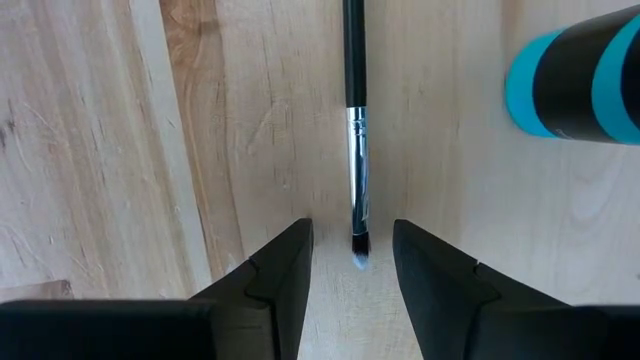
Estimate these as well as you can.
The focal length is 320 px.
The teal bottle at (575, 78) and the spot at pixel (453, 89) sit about 31 millimetres from each other.
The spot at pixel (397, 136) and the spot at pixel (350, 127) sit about 16 millimetres from each other.
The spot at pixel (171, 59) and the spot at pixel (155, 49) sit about 5 millimetres from each other.
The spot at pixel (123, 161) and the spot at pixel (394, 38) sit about 89 millimetres from each other.
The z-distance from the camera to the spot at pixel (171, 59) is 91 millimetres.
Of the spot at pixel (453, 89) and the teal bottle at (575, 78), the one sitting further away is the spot at pixel (453, 89).
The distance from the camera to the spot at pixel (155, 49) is 90 millimetres.
